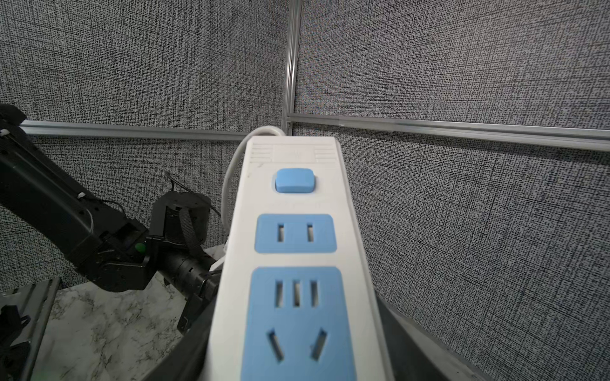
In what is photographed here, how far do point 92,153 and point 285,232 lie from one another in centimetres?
76.9

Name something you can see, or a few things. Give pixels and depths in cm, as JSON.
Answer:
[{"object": "power strip", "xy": [296, 264], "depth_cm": 8.8}]

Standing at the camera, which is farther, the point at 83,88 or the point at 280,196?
the point at 83,88

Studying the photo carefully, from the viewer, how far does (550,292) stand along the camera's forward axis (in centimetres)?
37.9

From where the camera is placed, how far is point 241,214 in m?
0.102

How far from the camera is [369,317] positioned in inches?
3.07

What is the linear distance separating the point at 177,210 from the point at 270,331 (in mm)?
263

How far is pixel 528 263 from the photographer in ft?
1.300

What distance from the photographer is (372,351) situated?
7.0 centimetres

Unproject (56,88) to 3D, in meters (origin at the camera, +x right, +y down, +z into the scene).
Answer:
(-0.601, -0.225, 0.529)

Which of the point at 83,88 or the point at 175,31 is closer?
the point at 83,88

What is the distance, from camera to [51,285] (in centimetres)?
58.2

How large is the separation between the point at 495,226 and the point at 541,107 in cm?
21.6

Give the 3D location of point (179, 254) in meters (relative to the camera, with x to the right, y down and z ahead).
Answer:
(-0.167, 0.091, 0.299)

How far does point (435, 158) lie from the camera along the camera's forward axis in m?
0.520

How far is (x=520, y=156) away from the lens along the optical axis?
1.316ft

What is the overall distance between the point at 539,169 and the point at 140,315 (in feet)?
2.952

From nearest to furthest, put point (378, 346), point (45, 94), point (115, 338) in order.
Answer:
1. point (378, 346)
2. point (115, 338)
3. point (45, 94)
